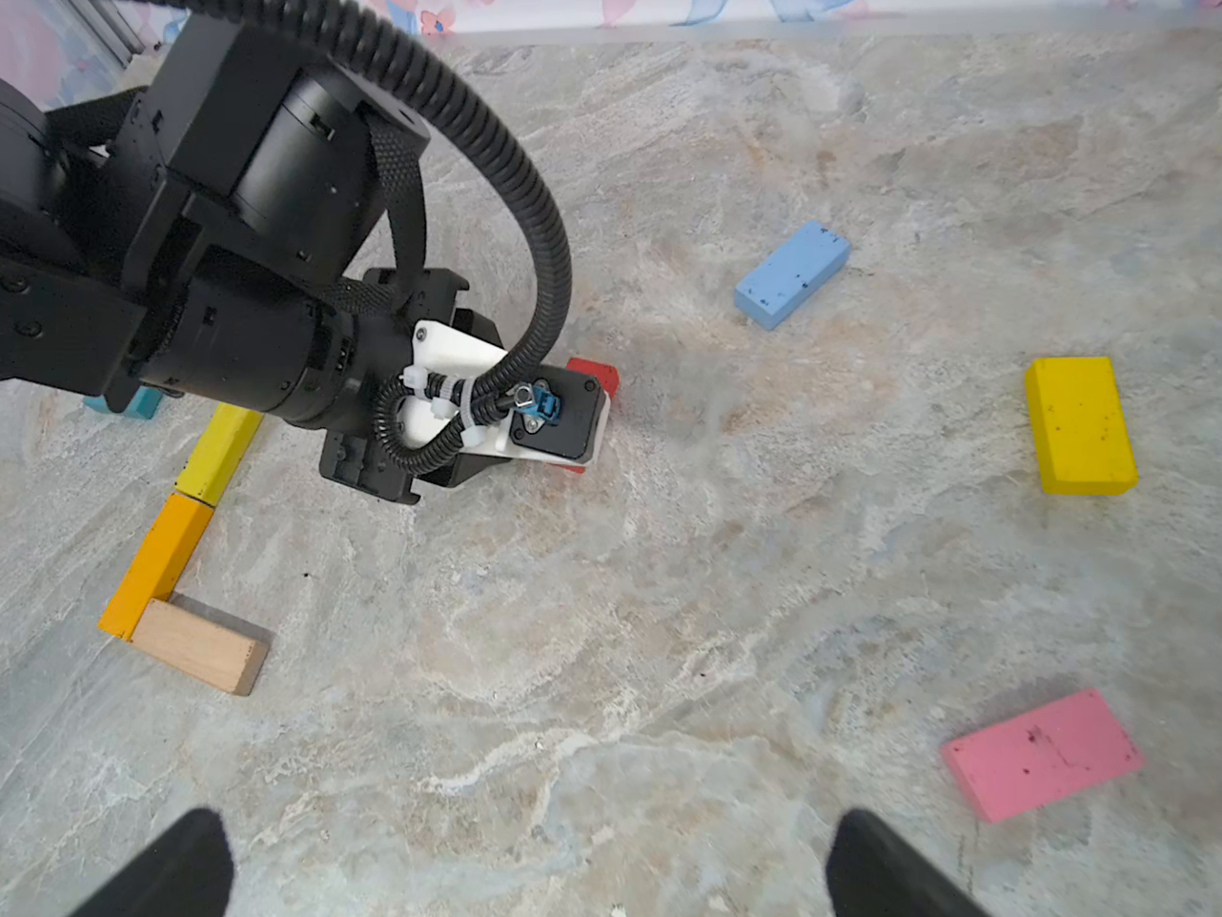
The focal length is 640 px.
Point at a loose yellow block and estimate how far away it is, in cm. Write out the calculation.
Location: (1081, 424)
Edges: (1067, 357), (1093, 495)
Apparent size = sqrt((1093 - 1067)**2 + (495 - 357)**2) = 140 px
Real size ~ 6.4 cm
Distance from the camera = focal length * real size / apparent size = 640 * 6.4 / 140 = 29.3 cm
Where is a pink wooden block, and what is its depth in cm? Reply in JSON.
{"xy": [1040, 755], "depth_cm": 25.5}
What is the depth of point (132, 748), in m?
0.38
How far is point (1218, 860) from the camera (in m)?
0.24
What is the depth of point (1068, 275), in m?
0.34
